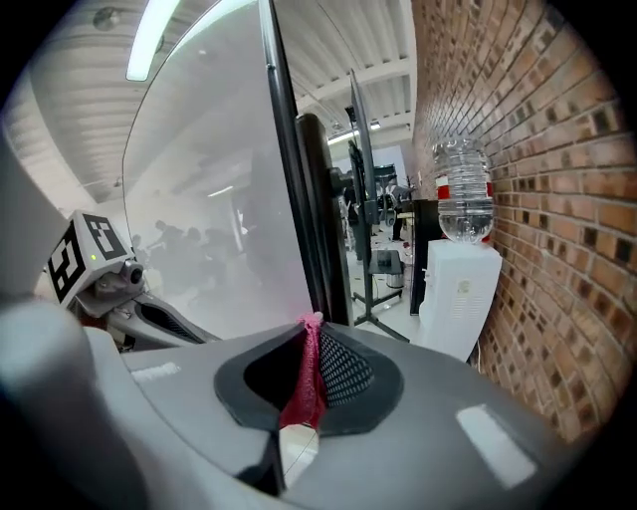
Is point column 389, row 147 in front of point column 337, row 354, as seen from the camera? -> No
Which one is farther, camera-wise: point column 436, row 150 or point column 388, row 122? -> Point column 388, row 122
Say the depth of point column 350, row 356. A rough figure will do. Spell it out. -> Seven centimetres
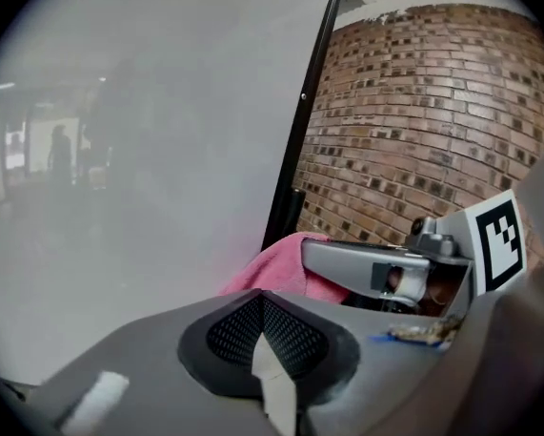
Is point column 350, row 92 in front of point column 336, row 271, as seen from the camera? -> No
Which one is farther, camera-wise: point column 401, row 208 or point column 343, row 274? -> Point column 401, row 208
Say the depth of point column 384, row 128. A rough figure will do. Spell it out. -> Fifty centimetres
